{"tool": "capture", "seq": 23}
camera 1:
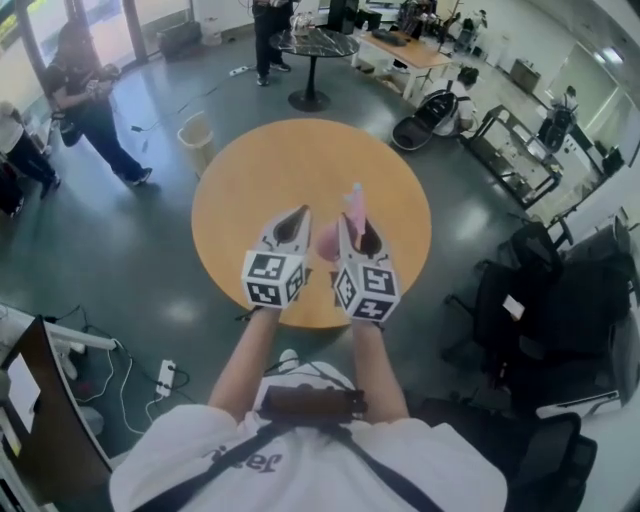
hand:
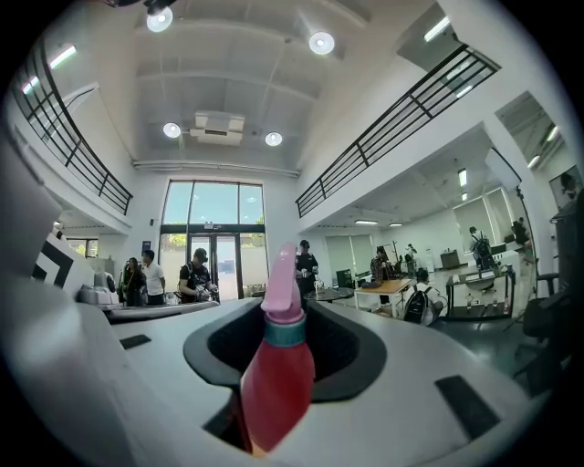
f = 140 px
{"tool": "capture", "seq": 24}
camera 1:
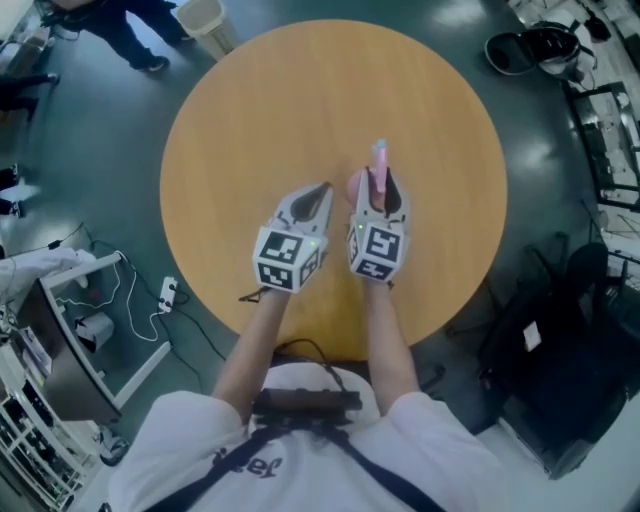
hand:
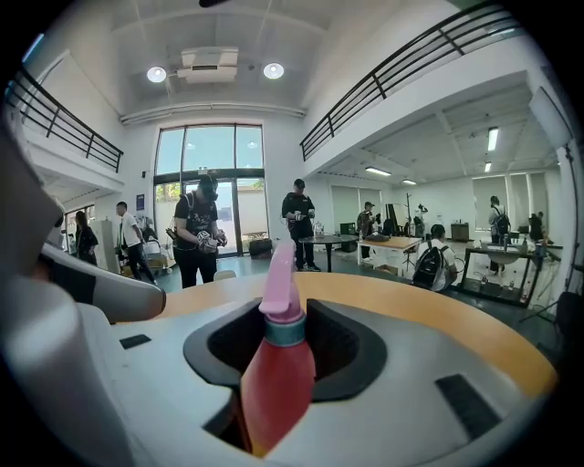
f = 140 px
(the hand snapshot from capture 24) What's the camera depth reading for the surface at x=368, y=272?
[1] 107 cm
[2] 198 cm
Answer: [2] 198 cm
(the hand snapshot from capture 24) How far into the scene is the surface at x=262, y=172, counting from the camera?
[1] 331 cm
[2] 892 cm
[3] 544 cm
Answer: [1] 331 cm
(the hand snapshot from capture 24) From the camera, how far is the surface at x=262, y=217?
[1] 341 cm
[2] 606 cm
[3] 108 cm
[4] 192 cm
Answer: [1] 341 cm
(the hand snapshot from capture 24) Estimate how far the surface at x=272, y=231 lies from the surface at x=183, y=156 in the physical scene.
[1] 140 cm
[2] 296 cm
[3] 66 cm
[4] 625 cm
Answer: [2] 296 cm
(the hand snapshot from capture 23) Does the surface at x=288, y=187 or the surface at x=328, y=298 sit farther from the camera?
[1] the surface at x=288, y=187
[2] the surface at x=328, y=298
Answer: [1] the surface at x=288, y=187
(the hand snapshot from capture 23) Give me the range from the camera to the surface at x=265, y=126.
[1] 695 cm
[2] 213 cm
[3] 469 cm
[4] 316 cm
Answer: [4] 316 cm
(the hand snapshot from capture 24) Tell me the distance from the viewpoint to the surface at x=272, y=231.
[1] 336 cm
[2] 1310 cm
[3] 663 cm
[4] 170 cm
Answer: [1] 336 cm
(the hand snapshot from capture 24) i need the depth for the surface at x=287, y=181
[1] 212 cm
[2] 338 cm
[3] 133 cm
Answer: [2] 338 cm
